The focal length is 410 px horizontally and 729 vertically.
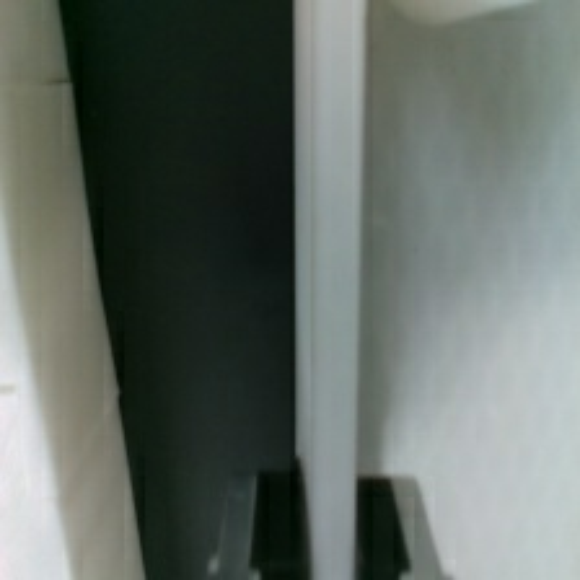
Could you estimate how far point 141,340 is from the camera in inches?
4.61

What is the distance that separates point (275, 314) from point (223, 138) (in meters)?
0.030

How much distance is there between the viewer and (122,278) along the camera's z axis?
11.4 cm

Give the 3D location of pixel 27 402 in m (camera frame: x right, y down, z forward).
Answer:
(-0.060, 0.015, 0.092)

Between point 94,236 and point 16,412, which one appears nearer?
point 16,412

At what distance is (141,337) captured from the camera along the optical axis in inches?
4.61

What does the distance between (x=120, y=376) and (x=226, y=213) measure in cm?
4.2

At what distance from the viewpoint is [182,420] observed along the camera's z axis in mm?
121

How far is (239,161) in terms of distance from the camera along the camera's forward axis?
10.7 cm

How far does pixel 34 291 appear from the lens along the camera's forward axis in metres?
0.092

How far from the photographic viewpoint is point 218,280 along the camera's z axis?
113mm

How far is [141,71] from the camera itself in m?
0.105

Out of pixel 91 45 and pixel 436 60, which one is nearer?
pixel 436 60

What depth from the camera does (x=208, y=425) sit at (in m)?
0.120

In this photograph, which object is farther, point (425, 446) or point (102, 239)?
point (102, 239)

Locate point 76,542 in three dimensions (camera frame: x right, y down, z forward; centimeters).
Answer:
(-5.3, 3.5, 10.0)

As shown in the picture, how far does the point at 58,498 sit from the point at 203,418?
0.038 m

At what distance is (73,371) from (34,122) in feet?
0.113

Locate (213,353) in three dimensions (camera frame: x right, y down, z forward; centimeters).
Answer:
(-2.3, 1.1, 11.7)

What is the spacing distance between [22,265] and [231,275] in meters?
0.048

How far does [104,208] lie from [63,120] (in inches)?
0.61
